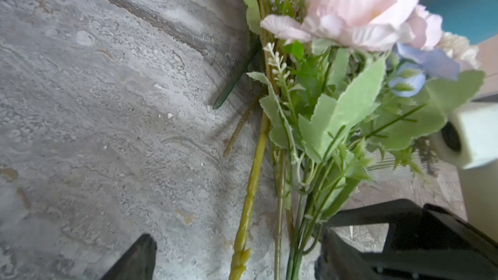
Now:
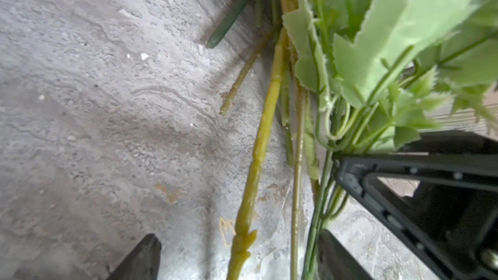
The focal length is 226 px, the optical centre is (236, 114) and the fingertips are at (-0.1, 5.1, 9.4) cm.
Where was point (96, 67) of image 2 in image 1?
[139, 125]
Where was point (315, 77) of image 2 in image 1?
[286, 140]
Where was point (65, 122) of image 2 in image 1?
[118, 163]
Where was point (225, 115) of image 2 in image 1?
[227, 157]
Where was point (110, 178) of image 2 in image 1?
[146, 204]
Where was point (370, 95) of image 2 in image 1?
[324, 155]
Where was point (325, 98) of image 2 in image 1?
[293, 154]
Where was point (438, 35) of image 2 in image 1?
[359, 119]
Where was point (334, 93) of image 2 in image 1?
[302, 150]
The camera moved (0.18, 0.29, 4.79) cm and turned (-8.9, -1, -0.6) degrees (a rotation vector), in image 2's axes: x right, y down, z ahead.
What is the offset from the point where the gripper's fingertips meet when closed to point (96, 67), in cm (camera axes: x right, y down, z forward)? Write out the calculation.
Same point in image 1: (139, 125)
Lens distortion: small
Corrected for the turn = (139, 125) rotated by (8.9, 1, 0.6) degrees = (143, 89)
Shift in x = 143 - 96 = 47 px
Pixels from centre = 143 - 236 = -93 px
Depth = (focal length * move right - pixels from centre * move ahead) / shift = (226 * 0.18 - (-93) * 4.79) / 47 = (40.68 - (-445.47)) / 47 = 486.15 / 47 = 10.3 cm
Right of the camera = (x - centre x) * depth / focal length = (96 - 236) * 10.3 / 226 = -6.4 cm
Down from the camera = (y - centre y) * depth / focal length = (67 - 114) * 10.3 / 226 = -2.1 cm
From the fingertips = (right, down, depth) - fingertips = (-6.4, -2.1, 10.3) - (-0.1, 5.1, 9.4) = (-6.3, -7.2, 0.9) cm
Is that point where the fingertips would close? no
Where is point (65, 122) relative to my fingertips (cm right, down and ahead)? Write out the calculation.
Same point in image 1: (118, 163)
Lens distortion: small
Corrected for the turn = (118, 163) rotated by (8.9, 1, 0.6) degrees = (125, 126)
Shift in x = 125 - 65 = 60 px
Pixels from centre = 125 - 236 = -111 px
Depth = (focal length * move right - pixels from centre * move ahead) / shift = (226 * 0.18 - (-111) * 4.79) / 60 = (40.68 - (-531.69)) / 60 = 572.37 / 60 = 9.5 cm
Right of the camera = (x - centre x) * depth / focal length = (65 - 236) * 9.5 / 226 = -7.2 cm
Down from the camera = (y - centre y) * depth / focal length = (122 - 114) * 9.5 / 226 = 0.3 cm
From the fingertips = (right, down, depth) - fingertips = (-7.2, 0.3, 9.5) - (-0.1, 5.1, 9.4) = (-7.1, -4.8, 0.1) cm
Is that point where the fingertips would close? no
